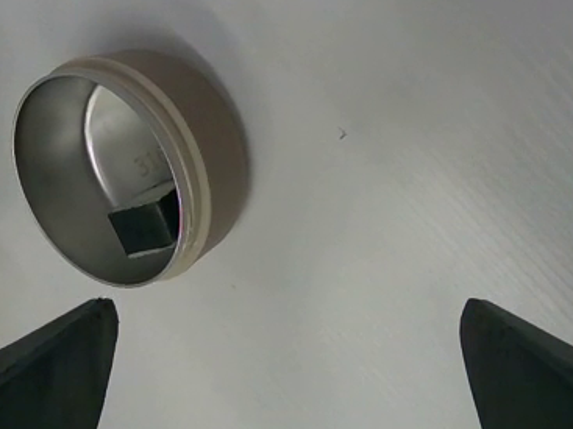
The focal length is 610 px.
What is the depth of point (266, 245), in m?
0.327
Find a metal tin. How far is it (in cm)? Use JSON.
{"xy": [116, 125], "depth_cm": 34.2}
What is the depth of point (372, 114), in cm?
26.8
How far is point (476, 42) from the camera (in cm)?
23.6
